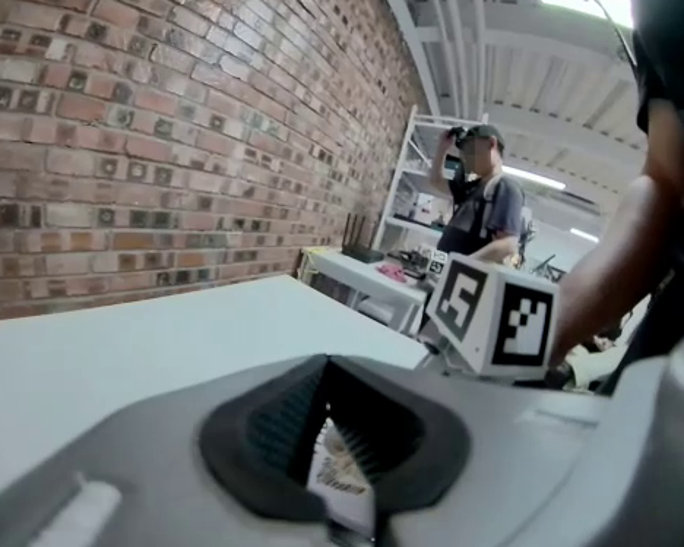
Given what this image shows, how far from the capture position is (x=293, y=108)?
676 millimetres

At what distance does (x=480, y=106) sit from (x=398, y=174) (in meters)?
1.664

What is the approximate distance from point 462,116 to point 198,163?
3256mm

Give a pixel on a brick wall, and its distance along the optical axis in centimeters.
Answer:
(162, 95), 32.6 centimeters

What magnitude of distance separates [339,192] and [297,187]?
1.161 feet

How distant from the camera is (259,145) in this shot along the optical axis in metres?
0.636

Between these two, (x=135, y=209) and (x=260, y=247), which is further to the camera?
(x=260, y=247)

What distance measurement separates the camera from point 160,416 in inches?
1.90

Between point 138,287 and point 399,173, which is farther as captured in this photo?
point 399,173

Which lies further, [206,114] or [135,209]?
[206,114]

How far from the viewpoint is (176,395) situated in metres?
0.061

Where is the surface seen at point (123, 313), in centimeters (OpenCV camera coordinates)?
(-35.0, 7.8, 25.8)

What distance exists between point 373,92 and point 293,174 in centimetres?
81.1

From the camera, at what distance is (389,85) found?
117.4cm

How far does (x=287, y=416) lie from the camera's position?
7.6cm

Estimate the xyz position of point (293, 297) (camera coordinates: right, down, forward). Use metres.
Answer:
(-0.122, 0.062, 0.544)

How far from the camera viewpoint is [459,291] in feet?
0.528

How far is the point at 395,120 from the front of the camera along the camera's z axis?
142.9cm

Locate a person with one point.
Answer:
(480, 199)
